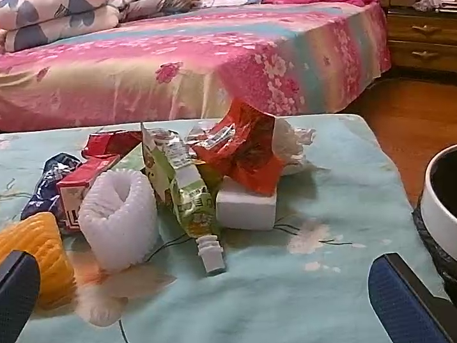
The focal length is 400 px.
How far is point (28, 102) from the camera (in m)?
1.238
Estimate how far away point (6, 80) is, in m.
1.347
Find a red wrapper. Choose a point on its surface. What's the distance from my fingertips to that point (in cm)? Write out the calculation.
Where the fingertips would meet: at (201, 251), depth ≈ 12.9 cm
Red wrapper: at (238, 144), depth ≈ 32.4 cm
Forward = object depth - fingertip depth = 32.4 - 12.9 = 19.5 cm
Right of the fingertips ≈ 3.1 cm
Down from the fingertips ≈ -3.4 cm
Total distance = sqrt(forward^2 + right^2 + down^2) = sqrt(19.5^2 + 3.1^2 + (-3.4)^2) = 20.0 cm
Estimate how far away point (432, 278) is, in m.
0.230
